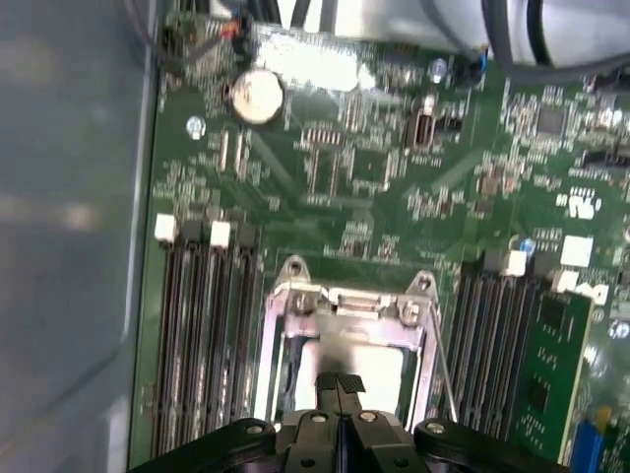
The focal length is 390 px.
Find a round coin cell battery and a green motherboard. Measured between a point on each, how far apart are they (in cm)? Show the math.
Round coin cell battery: at (257, 96), depth ≈ 15.3 cm
Green motherboard: at (374, 186), depth ≈ 16.5 cm
Offset across the image ≈ 5.9 cm
Depth offset = 16.5 - 15.3 = 1.2 cm
Straight-line distance = sqrt(offset across the image^2 + depth offset^2) = sqrt(5.9^2 + 1.2^2) = 6.0 cm
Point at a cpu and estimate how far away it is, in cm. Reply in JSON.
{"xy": [380, 376], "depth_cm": 16.6}
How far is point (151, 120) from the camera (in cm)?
15.7
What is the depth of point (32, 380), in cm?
10.3
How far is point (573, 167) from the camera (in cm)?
16.8
